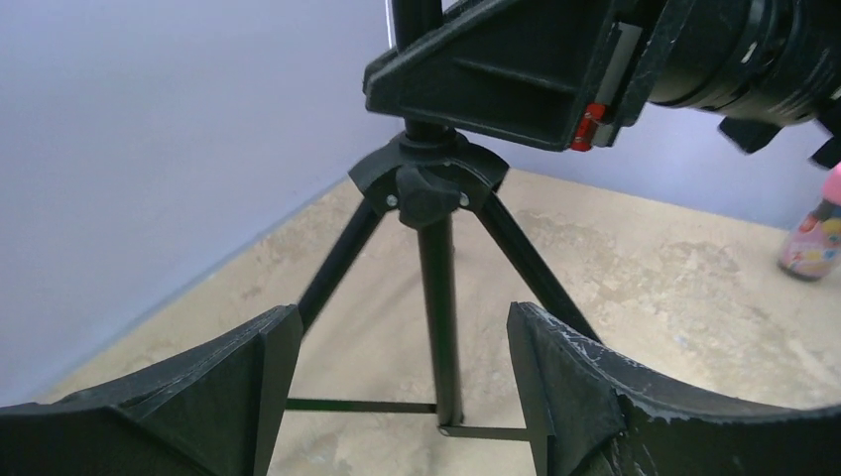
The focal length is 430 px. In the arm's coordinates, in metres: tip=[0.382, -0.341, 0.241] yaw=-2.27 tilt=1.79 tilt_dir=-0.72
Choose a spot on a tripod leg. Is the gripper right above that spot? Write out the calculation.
Tripod leg: pixel (442, 344)
Where the gripper would land: below the image
Offset right in the image ≈ 0.009 m
Offset up in the image ≈ 0.067 m
Image right, in the arm's axes = (cos(yaw), sin(yaw)) = (cos(-2.27), sin(-2.27)) = (-0.644, -0.765)
Image up, in the arm's axes = (-sin(yaw), cos(yaw)) = (0.765, -0.644)
Move = offset right × image right + offset up × image up = 0.009 × (-0.644, -0.765) + 0.067 × (0.765, -0.644) = (0.045, -0.050) m
Goal = tip + move = (0.382, -0.341) + (0.045, -0.050) = (0.427, -0.391) m
Length of the move = √(0.045² + (-0.050)²) = 0.067 m
Lined up (within 0.02 m)? 0.067 ≥ 0.02, so no
